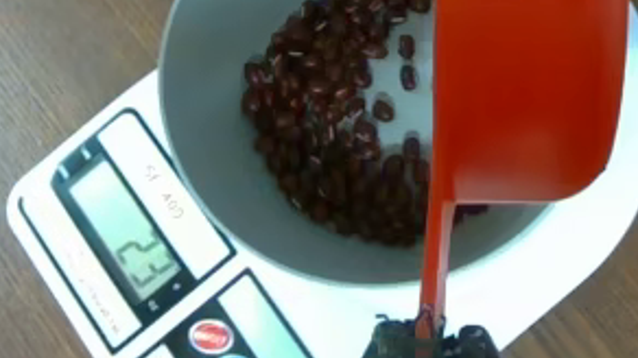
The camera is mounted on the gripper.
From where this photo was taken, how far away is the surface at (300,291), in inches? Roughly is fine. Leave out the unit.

10

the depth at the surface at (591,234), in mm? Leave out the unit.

221

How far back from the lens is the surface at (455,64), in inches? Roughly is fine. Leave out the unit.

4

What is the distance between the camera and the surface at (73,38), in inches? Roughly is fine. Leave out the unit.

12

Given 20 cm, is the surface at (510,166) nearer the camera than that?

Yes

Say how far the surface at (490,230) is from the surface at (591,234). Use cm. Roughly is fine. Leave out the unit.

5

